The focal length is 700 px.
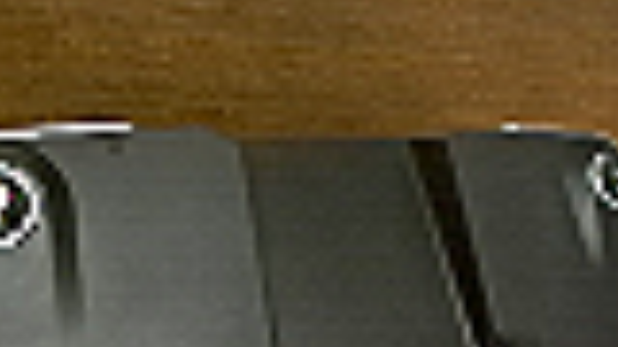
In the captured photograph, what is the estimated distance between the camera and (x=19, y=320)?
0.44 m

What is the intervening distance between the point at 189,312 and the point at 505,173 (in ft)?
1.04

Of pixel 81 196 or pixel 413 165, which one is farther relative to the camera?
pixel 413 165

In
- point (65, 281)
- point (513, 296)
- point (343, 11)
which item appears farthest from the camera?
point (343, 11)

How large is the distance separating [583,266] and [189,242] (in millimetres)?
360

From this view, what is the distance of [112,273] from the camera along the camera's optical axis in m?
0.47

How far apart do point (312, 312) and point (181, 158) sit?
0.15 m

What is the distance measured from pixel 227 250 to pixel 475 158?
249 millimetres

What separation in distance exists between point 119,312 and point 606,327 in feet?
1.38

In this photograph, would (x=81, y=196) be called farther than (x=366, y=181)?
No

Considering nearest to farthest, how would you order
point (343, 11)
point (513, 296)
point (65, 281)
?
point (65, 281), point (513, 296), point (343, 11)

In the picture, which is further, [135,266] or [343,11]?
[343,11]

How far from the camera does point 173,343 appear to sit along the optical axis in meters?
0.47

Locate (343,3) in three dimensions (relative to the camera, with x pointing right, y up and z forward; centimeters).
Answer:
(3.9, 19.0, 79.5)

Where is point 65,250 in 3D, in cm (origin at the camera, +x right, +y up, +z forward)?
(-16.0, -5.1, 46.5)

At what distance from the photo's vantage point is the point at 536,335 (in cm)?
57.7

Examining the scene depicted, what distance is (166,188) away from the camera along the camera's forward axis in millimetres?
507

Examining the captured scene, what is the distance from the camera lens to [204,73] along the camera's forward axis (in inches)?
27.57

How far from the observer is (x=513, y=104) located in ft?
2.60

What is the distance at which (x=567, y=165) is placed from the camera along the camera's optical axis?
665mm

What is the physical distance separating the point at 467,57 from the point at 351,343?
406 millimetres

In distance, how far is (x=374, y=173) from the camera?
2.090 ft

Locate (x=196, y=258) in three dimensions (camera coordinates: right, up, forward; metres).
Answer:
(-0.079, -0.060, 0.495)
